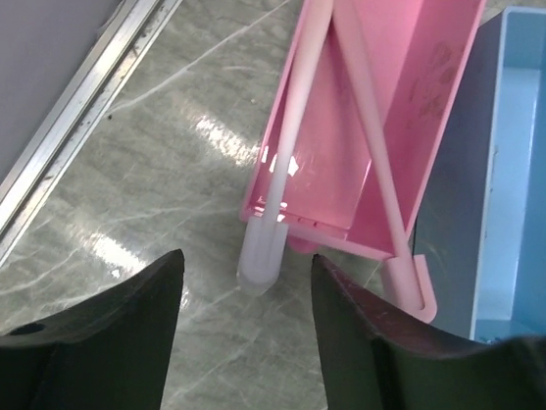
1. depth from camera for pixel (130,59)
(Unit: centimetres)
Approximately 22.2cm.
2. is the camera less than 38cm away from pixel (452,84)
yes
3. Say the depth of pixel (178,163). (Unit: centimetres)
Roughly 22.7cm.
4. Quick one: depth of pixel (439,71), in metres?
About 0.183m.
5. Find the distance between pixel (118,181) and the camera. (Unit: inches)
Pixel (118,181) sits about 8.8in away.
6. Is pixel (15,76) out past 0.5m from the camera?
no
